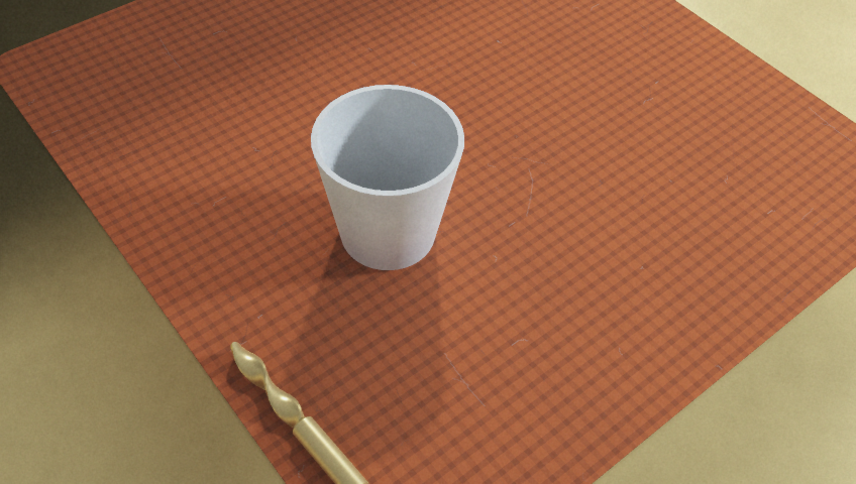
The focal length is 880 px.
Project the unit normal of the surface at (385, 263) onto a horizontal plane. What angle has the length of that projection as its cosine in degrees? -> 9
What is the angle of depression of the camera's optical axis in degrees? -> 53
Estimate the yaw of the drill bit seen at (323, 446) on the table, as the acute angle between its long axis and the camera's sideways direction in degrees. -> 49
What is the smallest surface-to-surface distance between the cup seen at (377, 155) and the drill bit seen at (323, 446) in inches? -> 3.0
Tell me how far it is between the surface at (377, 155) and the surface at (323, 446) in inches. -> 6.4
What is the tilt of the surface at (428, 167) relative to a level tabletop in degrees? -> 81
